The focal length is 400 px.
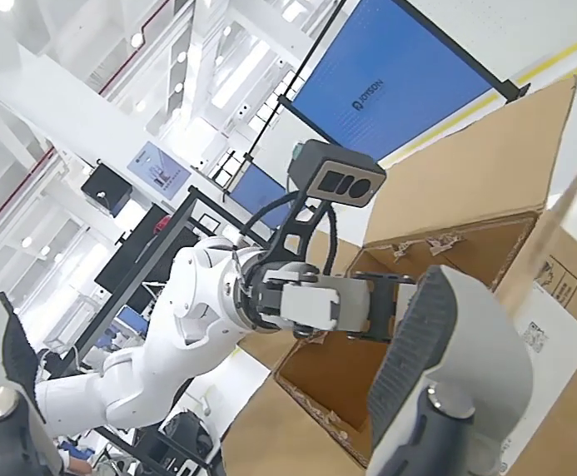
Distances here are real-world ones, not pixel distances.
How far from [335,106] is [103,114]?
284.0 centimetres

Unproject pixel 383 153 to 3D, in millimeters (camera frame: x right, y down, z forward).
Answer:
(828, -708, 3764)

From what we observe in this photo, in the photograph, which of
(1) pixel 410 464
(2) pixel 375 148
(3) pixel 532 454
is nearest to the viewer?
(1) pixel 410 464

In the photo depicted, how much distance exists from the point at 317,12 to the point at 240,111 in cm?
233.7

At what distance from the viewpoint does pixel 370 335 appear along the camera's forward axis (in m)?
0.300

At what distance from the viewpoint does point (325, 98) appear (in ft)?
11.473

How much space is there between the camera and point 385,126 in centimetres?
343.4

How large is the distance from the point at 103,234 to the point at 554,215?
6647mm

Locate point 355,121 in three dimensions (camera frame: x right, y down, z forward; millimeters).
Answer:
(559, -947, 3573)

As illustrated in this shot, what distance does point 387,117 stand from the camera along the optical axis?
334.0cm

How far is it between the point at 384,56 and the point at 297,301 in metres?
2.917

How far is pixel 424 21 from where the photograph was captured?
2.442 m

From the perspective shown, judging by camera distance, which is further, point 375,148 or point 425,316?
point 375,148

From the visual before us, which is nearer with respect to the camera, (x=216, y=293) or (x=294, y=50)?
(x=216, y=293)

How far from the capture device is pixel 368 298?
304 mm

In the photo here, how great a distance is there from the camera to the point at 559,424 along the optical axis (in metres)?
0.337

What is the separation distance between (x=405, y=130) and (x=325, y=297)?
11.061ft

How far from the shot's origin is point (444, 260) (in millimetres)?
521

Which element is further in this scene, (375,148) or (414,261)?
(375,148)

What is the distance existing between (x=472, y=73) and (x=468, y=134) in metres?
2.489

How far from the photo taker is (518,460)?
329 millimetres

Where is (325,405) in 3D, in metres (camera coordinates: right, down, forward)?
(0.051, 0.250, 0.592)

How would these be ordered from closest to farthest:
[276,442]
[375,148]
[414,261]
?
[276,442] < [414,261] < [375,148]
